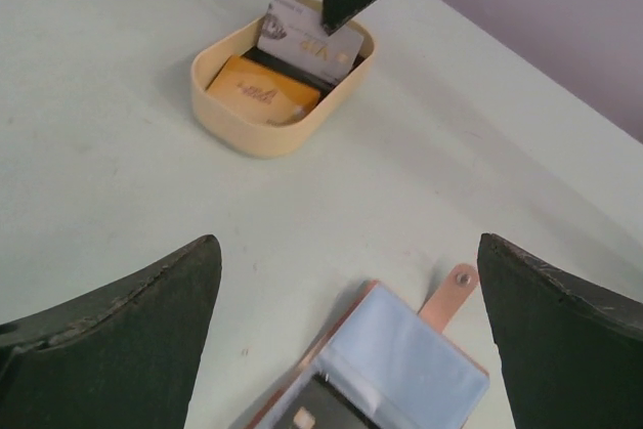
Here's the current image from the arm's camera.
Operator: Relative to the black VIP card at pixel <323, 414>, does the pale credit card at pixel <295, 40> belong to the background or the foreground of the shot?
Robot: The background.
Operator: Swiping the pale credit card at pixel <295, 40> away from the gripper: left or right, from the camera's view?
Robot: Left.
